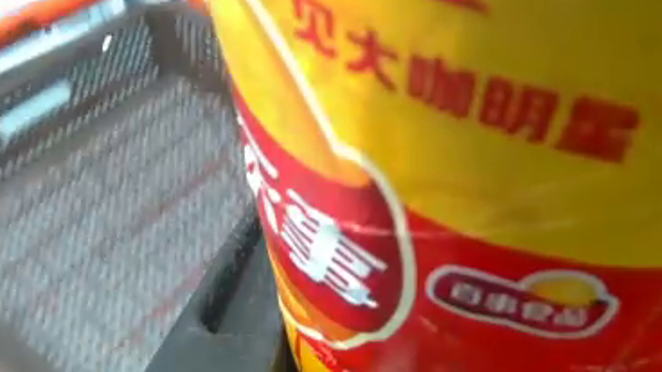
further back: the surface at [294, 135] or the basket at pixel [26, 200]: The basket at pixel [26, 200].
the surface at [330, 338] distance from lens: 6.8 centimeters.
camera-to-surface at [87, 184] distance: 58.1 centimeters.
